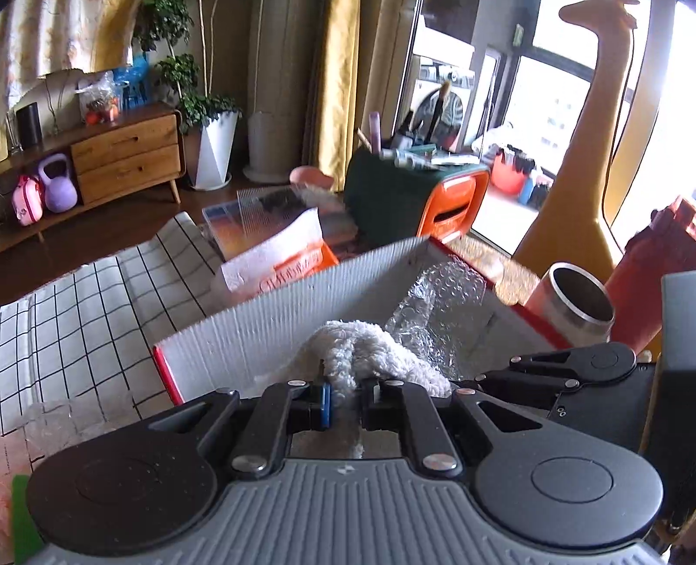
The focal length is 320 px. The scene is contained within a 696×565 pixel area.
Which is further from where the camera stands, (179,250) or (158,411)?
(179,250)

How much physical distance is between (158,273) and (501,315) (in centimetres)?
41.6

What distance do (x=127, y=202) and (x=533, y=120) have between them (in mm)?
2969

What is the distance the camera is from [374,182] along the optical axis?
0.413 m

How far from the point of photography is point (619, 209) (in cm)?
79.8

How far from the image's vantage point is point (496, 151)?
220.7 centimetres

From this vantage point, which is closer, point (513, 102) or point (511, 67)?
point (511, 67)

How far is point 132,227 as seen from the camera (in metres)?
1.263

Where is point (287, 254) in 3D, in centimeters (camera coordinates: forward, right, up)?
(31.1, -5.5, 3.3)

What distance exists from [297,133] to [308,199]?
4.269 ft

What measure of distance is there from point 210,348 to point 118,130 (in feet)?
4.455

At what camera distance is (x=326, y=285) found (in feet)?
0.895

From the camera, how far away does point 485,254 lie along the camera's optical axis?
49.9cm

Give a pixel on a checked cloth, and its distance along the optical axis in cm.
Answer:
(77, 312), 31.6 cm

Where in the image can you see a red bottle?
[644, 287]

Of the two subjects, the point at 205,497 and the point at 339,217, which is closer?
the point at 205,497

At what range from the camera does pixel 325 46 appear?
1136 millimetres

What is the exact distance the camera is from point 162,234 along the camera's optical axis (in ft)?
1.428

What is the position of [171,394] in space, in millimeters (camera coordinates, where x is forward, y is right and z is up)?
(170, -105, -64)

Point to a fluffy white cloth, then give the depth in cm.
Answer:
[369, 347], 12.4 cm
